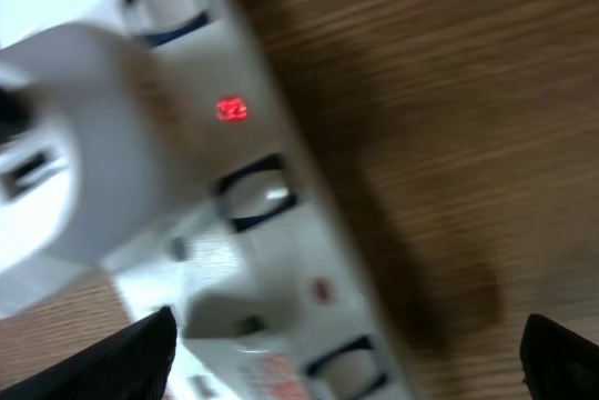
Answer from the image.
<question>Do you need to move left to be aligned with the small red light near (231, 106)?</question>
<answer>yes</answer>
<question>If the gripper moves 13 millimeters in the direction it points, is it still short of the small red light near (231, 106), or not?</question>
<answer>yes</answer>
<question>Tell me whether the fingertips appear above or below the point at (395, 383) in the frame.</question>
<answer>above</answer>
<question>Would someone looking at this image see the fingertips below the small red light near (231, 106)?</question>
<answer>yes</answer>
